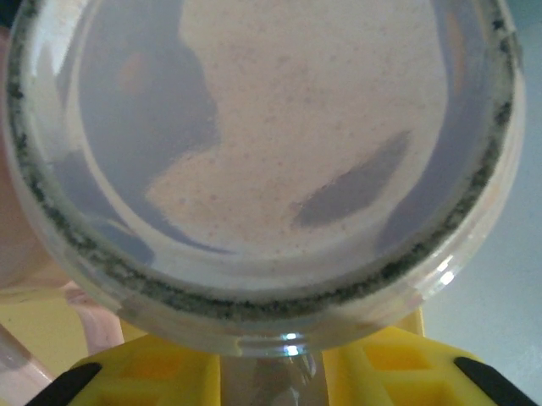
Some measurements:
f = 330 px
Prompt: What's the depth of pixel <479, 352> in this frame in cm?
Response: Along the camera's viewing axis, pixel <479, 352> is 15 cm out.

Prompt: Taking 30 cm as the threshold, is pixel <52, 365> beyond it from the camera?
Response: Nope

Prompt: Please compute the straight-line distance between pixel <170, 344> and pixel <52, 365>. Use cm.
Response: The Euclidean distance from pixel <170, 344> to pixel <52, 365> measures 12 cm.

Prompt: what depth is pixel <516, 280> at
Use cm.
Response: The camera is separated from pixel <516, 280> by 16 cm.

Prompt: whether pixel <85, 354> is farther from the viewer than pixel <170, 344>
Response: Yep

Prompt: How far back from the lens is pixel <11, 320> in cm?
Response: The z-distance from the camera to pixel <11, 320> is 15 cm.

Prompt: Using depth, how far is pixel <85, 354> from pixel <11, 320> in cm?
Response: The segment joining pixel <85, 354> and pixel <11, 320> has a length of 4 cm.

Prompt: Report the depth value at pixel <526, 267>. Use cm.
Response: Pixel <526, 267> is at a depth of 16 cm.

